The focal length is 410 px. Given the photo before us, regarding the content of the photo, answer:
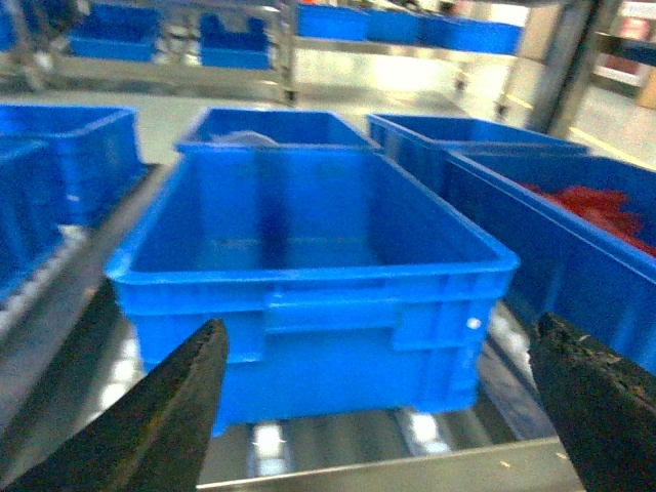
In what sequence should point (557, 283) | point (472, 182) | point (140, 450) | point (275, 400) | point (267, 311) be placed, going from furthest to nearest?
point (472, 182) > point (557, 283) > point (275, 400) > point (267, 311) > point (140, 450)

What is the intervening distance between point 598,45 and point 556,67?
0.091m

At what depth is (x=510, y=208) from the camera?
1.909 feet

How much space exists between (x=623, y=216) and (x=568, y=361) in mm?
809

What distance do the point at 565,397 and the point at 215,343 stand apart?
74 mm

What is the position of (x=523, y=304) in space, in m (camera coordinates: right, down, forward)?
(0.259, 0.070, 0.567)

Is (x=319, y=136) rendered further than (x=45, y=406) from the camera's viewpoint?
Yes

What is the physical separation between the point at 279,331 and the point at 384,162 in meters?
0.435

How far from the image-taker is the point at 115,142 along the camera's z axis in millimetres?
858

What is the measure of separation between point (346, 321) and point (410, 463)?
0.132m

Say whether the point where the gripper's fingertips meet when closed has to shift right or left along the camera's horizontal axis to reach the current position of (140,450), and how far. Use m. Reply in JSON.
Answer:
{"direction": "left", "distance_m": 0.040}

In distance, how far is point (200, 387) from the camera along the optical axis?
0.081m

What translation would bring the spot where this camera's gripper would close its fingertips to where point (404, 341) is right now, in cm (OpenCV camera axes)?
(4.9, 5.1, 24.6)

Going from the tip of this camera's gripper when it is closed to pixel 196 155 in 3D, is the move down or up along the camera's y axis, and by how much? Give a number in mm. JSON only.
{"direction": "up", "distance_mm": 179}

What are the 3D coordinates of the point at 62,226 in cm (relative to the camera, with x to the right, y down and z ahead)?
(-48.6, -5.0, 72.5)

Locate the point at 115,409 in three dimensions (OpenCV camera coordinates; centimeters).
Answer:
(-3.9, 2.7, 7.2)

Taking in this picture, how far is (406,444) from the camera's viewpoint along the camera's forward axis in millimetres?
375

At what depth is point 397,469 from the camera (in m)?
0.329

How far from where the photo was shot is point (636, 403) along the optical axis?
7.0 cm

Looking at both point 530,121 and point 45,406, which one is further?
point 530,121

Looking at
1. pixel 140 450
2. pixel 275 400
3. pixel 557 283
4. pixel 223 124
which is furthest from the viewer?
pixel 223 124

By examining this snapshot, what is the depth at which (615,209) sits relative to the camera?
0.756 m

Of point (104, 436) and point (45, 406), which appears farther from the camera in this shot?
point (45, 406)

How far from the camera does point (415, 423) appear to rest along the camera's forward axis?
39.0 cm

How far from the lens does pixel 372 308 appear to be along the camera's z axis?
1.006 feet

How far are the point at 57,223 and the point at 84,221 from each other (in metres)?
0.068

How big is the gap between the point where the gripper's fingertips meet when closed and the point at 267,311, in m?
0.200
